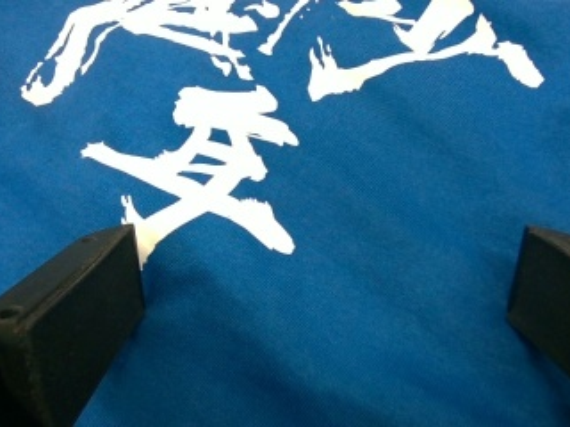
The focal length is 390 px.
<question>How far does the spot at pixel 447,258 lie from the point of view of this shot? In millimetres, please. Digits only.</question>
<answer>101</answer>
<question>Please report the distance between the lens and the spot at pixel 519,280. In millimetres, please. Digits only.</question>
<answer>81</answer>
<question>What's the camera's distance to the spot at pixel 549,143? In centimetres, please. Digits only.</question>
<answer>11.1</answer>
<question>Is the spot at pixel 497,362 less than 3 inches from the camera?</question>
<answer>No.</answer>
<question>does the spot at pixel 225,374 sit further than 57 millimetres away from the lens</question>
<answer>Yes.</answer>
